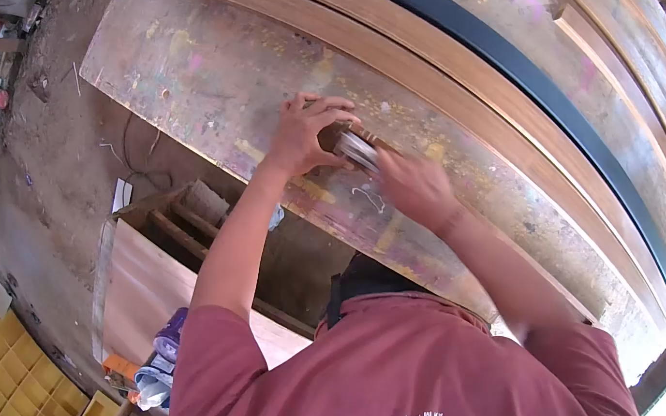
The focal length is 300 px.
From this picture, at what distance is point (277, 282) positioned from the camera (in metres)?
1.45

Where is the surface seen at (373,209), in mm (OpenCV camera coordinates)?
(75, 4, 548)

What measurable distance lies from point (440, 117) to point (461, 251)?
249 mm

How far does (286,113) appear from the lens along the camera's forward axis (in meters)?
0.49

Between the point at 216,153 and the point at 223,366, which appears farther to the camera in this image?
the point at 216,153

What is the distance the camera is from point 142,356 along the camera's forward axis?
830 mm

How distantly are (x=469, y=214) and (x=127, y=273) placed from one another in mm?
906

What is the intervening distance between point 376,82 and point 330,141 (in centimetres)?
13.6

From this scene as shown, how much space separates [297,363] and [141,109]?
1.879 feet

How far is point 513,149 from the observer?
465 millimetres

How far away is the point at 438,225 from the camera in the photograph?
0.41 metres

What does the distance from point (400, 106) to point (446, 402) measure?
457mm

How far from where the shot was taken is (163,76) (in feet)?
1.63

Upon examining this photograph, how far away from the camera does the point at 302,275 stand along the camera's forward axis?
1.48m

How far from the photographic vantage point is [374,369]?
0.904ft

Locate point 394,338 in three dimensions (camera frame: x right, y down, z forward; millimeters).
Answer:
(79, 168, 351)

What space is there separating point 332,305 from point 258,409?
14.13 inches

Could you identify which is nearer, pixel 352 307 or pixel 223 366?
pixel 223 366

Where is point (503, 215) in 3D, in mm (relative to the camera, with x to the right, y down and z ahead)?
(346, 13, 536)

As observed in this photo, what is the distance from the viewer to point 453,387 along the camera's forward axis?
223 millimetres
